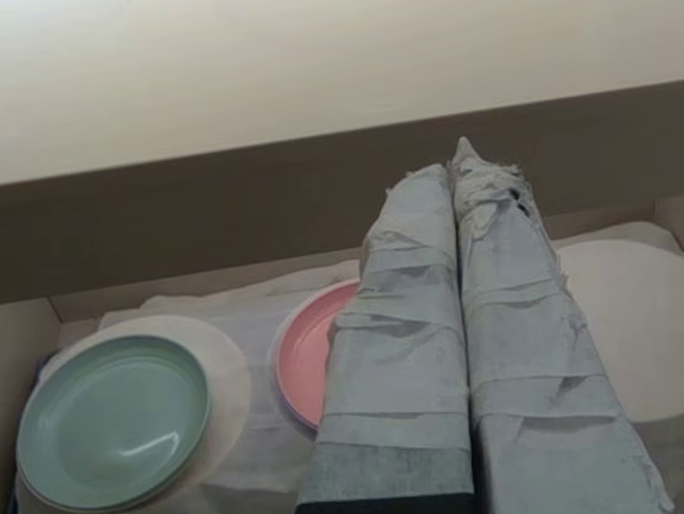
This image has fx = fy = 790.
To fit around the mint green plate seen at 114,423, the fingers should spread nineteen centimetres.
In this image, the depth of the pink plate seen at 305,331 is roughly eighty-four centimetres.
